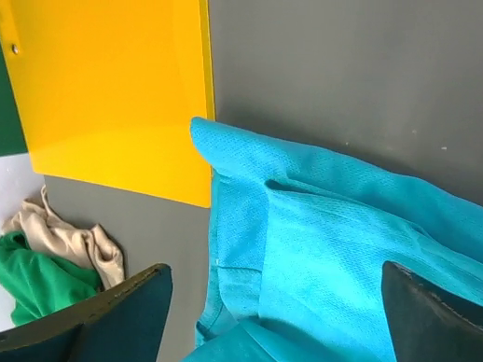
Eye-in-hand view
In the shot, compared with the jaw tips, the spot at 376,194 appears higher.
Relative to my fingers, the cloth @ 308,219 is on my right.
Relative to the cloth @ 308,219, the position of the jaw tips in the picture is lower.
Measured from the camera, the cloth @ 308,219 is 0.182 m away.
